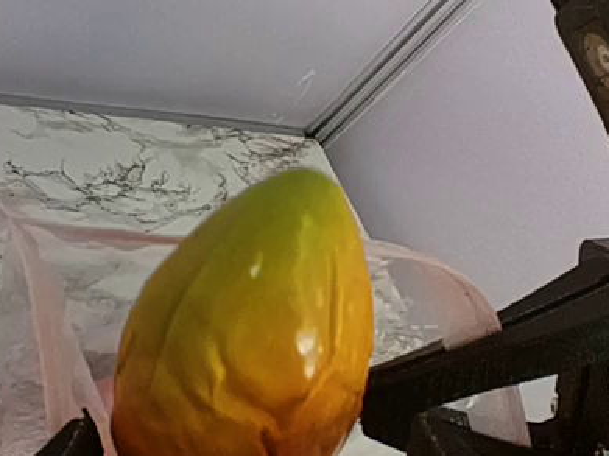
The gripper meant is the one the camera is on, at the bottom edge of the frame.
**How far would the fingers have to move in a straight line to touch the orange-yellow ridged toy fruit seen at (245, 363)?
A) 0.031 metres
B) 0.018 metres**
A) 0.031 metres

